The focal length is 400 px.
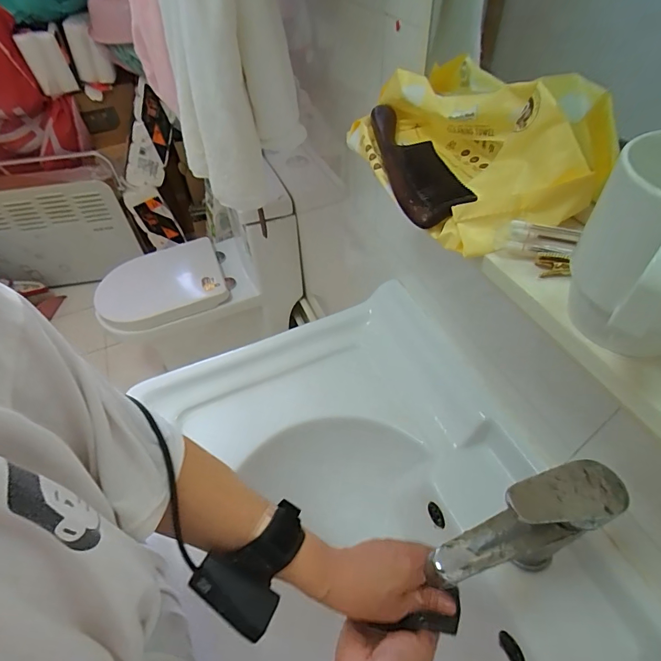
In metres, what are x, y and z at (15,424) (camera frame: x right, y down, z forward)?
(-0.157, 0.047, 0.199)

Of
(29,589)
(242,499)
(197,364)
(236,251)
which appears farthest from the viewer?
(236,251)

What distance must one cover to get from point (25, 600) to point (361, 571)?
0.810 feet

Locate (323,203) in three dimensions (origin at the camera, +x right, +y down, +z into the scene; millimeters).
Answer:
(-19, -363, 1140)

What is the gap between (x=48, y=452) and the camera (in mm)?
219

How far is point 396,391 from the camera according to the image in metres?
0.576

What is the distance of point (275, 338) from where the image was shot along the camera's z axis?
0.634m

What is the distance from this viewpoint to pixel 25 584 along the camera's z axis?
7.41 inches

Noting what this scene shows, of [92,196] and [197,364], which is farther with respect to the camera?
[92,196]

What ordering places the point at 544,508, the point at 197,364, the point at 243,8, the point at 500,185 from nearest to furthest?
the point at 544,508, the point at 500,185, the point at 243,8, the point at 197,364

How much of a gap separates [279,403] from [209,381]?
110mm

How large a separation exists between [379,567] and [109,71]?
186.9cm

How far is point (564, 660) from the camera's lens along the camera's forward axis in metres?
0.384

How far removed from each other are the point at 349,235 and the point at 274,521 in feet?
3.316

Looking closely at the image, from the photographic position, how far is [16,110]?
4.964 feet

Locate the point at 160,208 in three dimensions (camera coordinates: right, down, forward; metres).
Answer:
(-0.721, -0.519, 1.693)

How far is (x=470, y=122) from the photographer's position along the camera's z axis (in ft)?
1.118

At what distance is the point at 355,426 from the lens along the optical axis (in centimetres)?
56.1

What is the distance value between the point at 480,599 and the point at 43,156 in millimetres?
1979

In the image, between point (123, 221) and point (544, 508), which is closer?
point (544, 508)

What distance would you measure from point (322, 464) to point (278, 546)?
216mm

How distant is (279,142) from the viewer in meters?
0.607

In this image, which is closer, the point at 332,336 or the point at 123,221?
the point at 332,336
